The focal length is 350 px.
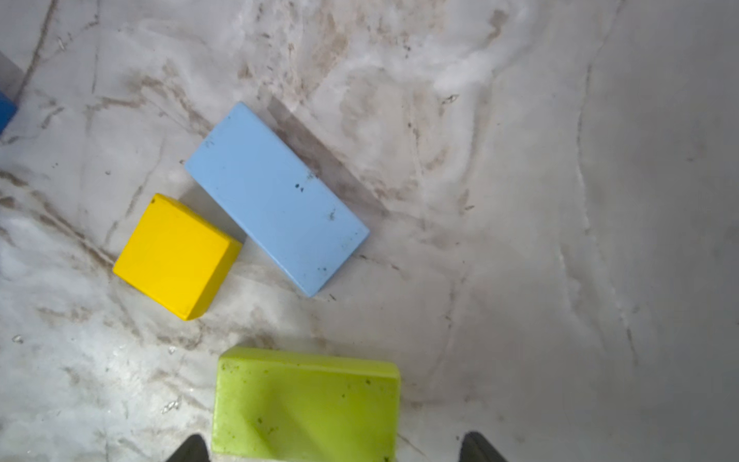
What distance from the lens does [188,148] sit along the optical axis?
0.128 metres

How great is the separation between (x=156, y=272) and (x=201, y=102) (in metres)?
0.063

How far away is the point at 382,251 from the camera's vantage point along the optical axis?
0.423 feet

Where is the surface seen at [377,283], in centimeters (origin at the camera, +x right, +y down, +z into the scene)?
(0.2, 1.8, 12.8)

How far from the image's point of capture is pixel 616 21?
0.458 ft

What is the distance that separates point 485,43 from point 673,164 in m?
0.078

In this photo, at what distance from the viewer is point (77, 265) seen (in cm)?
12.2

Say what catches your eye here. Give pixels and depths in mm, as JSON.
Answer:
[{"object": "light blue bar", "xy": [276, 196], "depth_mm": 115}, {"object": "yellow cube", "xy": [175, 255], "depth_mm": 111}, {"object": "lime bar", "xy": [305, 408], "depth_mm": 109}]

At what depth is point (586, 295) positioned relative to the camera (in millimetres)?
131

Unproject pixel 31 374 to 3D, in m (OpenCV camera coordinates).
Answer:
(-0.130, 0.051, 0.118)

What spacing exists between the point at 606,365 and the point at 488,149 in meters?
0.083

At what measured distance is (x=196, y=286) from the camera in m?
0.110

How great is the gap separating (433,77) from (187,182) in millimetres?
99

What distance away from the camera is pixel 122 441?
0.387ft

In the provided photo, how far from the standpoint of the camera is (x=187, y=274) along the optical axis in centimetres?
11.0
